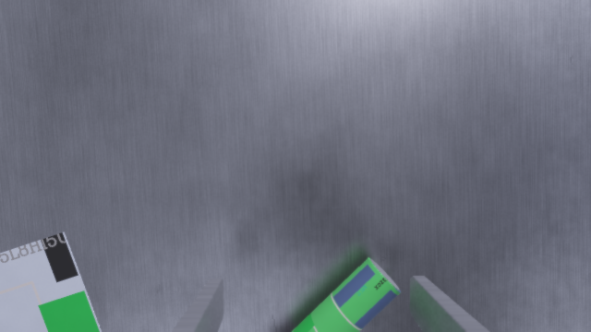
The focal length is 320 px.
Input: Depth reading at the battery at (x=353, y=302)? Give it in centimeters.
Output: 12.7 centimetres
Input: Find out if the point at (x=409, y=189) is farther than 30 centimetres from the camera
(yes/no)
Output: No
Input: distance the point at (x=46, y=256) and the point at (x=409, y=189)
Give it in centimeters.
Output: 16.7 centimetres
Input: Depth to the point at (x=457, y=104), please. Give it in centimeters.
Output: 13.9 centimetres
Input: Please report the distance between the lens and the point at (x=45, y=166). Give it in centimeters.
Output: 14.4 centimetres
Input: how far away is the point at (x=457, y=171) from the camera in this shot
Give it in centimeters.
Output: 14.0 centimetres
